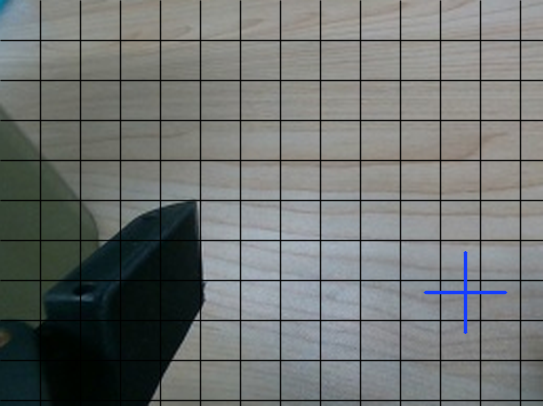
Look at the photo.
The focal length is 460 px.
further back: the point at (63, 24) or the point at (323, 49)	the point at (63, 24)
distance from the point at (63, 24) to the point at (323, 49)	0.246 m
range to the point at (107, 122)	0.247 m
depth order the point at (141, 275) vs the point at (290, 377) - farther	the point at (290, 377)
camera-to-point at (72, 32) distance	0.355 m
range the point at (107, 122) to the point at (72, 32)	0.150 m
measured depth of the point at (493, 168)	0.139 m
